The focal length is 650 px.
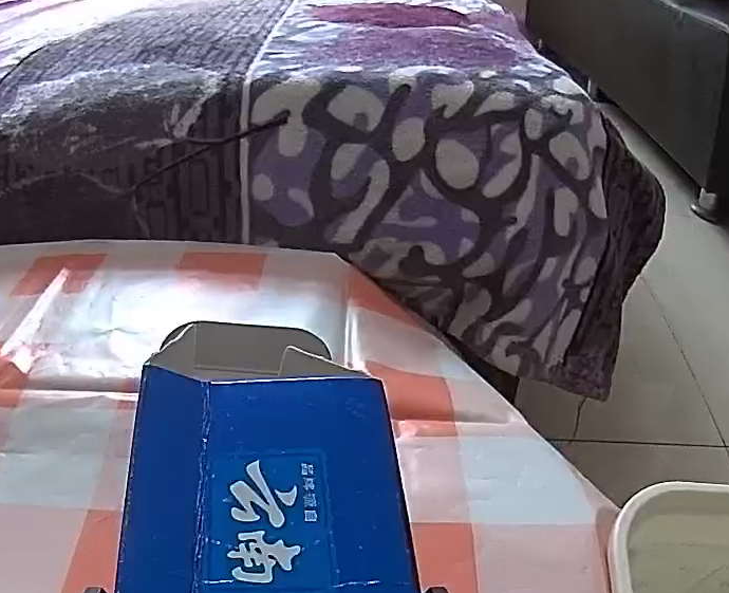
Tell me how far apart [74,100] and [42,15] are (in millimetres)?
810

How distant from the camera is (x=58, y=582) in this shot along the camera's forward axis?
22.3cm

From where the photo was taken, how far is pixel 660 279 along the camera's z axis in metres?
0.94

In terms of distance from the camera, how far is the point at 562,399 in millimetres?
708

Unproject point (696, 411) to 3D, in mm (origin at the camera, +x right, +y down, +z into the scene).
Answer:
(400, 115, 700)

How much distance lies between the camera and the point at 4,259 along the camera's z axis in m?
0.44

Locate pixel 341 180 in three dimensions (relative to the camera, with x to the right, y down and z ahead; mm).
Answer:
(-15, -84, 467)

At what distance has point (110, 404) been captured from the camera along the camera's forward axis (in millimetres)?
303

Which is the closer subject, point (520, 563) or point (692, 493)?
point (520, 563)

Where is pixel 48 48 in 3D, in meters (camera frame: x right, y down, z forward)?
(-0.331, -0.294, 0.629)

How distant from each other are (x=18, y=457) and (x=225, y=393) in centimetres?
20.8

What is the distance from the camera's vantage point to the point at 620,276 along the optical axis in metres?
0.52

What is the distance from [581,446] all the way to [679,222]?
2.164 feet

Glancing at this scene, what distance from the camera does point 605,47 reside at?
1521mm

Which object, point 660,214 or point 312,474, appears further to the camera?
point 660,214

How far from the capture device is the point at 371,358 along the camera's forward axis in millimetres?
356

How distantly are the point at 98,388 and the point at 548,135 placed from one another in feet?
1.16

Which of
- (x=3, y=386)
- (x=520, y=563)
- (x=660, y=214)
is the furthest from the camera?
(x=660, y=214)

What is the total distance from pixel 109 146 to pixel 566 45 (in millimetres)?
1739

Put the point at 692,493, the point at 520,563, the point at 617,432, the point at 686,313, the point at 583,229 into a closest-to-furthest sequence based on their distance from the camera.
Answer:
the point at 520,563 → the point at 692,493 → the point at 583,229 → the point at 617,432 → the point at 686,313

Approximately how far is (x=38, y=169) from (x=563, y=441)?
559mm

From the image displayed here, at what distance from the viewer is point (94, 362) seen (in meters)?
0.33

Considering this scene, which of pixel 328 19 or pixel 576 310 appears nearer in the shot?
pixel 576 310
